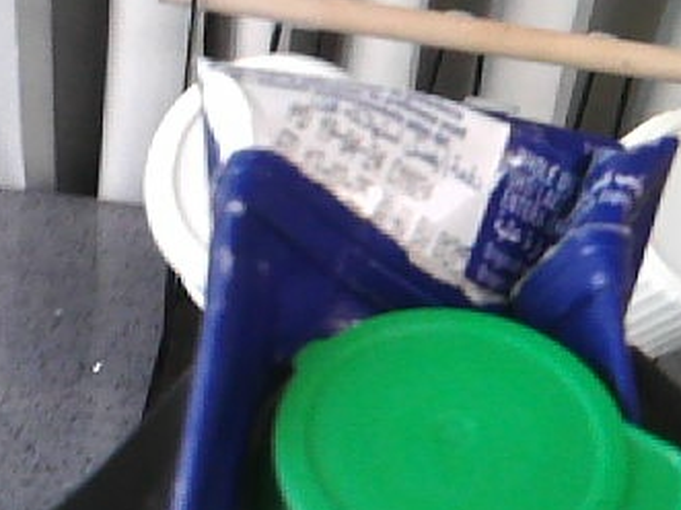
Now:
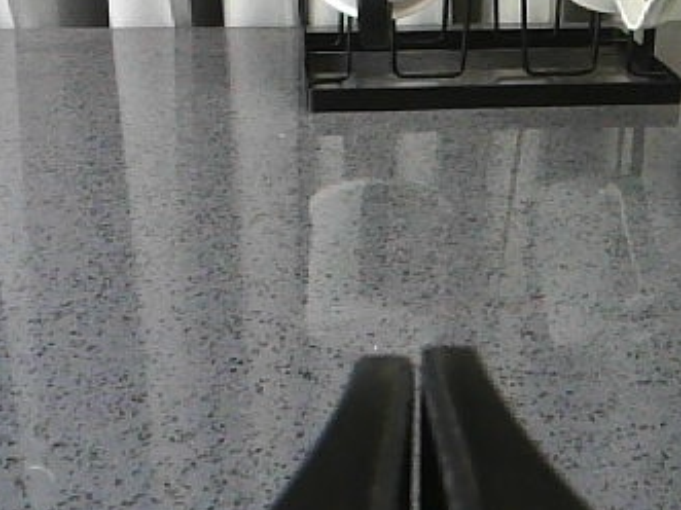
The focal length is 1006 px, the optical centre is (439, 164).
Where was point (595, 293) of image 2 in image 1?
out of view
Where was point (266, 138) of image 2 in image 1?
out of view
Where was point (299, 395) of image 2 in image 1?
out of view
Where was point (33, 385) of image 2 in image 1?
out of view
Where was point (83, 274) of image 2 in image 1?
out of view
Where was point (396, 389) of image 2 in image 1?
on the gripper
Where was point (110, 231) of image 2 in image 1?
out of view
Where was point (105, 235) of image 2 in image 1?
out of view
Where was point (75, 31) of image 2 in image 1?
out of view
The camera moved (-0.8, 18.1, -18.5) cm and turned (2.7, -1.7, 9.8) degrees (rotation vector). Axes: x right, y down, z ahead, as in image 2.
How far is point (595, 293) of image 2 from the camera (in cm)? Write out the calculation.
In image 1: out of view, so can't triangulate
Estimated depth ~ 38.9 cm
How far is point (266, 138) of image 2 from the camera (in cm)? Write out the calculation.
In image 1: out of view, so can't triangulate
Estimated depth ~ 53.8 cm
